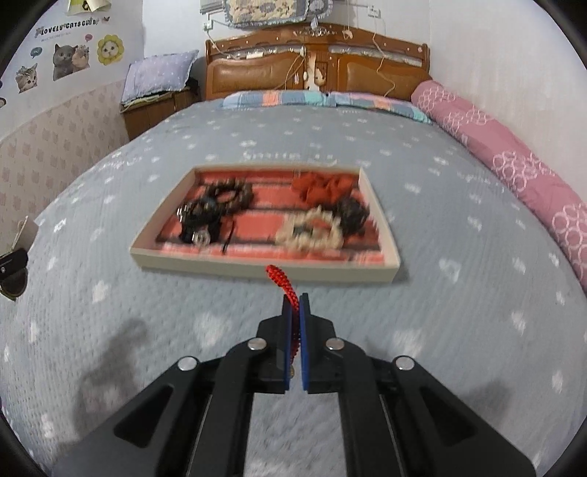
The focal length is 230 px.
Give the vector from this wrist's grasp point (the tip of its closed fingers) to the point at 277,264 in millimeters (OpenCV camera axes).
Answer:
(-19, -13, 102)

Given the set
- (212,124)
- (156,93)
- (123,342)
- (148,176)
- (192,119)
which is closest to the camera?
(123,342)

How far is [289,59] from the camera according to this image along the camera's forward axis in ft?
4.172

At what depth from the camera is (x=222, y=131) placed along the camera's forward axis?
0.735 meters

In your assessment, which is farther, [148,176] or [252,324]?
[148,176]

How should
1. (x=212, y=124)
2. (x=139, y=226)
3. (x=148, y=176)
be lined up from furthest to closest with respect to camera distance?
(x=212, y=124)
(x=148, y=176)
(x=139, y=226)

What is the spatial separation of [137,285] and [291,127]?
0.720 m

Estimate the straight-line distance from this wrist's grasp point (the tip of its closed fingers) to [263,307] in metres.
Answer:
0.108

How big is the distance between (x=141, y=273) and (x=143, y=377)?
0.144 m

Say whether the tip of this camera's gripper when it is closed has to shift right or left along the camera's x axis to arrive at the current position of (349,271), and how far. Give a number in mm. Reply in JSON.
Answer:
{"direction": "right", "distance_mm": 57}

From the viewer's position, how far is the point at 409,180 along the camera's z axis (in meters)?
0.446

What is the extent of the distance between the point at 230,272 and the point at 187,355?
103 mm

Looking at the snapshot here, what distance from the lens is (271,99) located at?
1128 mm

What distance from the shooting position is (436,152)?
64.2cm

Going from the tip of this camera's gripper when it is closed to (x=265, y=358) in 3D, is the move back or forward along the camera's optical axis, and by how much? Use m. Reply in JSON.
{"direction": "back", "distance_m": 0.055}

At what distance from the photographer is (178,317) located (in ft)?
0.694

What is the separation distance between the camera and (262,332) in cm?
8.8

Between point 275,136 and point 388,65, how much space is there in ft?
4.497

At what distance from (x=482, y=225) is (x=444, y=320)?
265mm

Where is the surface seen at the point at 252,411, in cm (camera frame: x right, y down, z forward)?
(-3.5, 14.3, 14.7)

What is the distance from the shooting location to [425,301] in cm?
22.6

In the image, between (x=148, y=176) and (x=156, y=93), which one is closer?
(x=148, y=176)

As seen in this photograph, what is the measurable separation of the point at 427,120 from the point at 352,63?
2.347ft

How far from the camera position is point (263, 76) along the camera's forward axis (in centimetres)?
132.6

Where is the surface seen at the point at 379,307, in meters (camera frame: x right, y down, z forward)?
(0.092, 0.072, 0.226)

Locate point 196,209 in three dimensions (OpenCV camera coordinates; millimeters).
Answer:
(-144, -46, 309)
